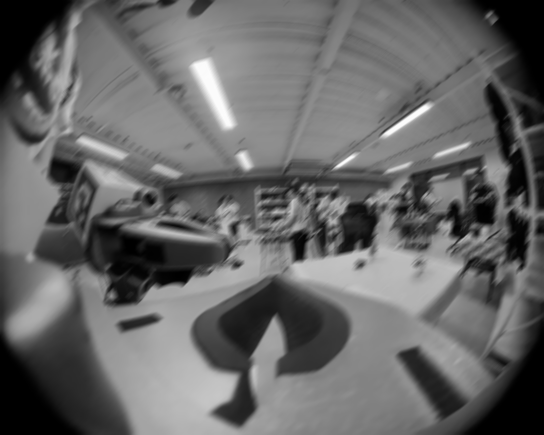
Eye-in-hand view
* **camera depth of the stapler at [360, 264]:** 60 cm
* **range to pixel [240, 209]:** 500 cm
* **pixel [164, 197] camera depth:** 491 cm
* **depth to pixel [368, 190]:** 471 cm
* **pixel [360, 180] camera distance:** 472 cm
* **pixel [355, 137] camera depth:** 270 cm
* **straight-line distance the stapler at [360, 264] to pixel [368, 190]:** 566 cm
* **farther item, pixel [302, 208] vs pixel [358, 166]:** pixel [358, 166]
